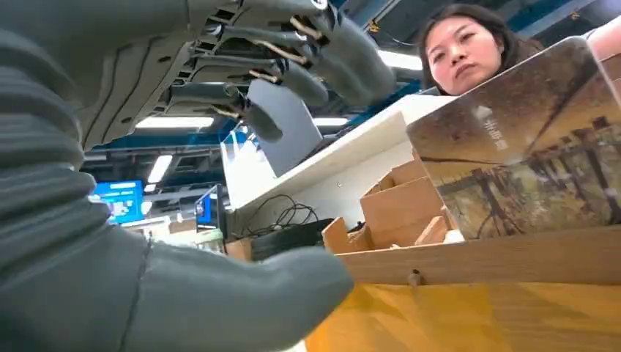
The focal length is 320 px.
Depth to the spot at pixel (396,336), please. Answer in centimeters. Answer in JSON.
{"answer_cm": 13.7}
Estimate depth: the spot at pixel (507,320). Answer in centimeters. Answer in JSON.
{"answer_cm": 9.8}
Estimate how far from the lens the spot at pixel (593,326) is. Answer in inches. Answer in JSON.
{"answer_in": 3.2}
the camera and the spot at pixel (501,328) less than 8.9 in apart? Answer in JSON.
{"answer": true}
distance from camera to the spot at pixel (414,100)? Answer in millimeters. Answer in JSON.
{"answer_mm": 476}
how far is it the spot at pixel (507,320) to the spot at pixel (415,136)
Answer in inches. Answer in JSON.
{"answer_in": 2.6}
